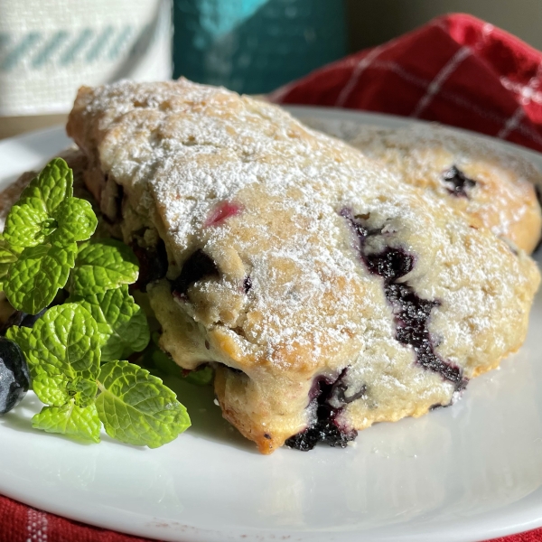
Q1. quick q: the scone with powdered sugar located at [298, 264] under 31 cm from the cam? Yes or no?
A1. Yes

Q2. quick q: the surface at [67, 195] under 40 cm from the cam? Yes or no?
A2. Yes

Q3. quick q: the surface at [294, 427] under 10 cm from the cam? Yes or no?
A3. No

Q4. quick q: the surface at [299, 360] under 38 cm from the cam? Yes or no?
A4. Yes

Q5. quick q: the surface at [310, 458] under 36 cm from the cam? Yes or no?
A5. Yes

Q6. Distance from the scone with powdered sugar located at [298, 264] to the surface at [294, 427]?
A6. Around 2.9 cm

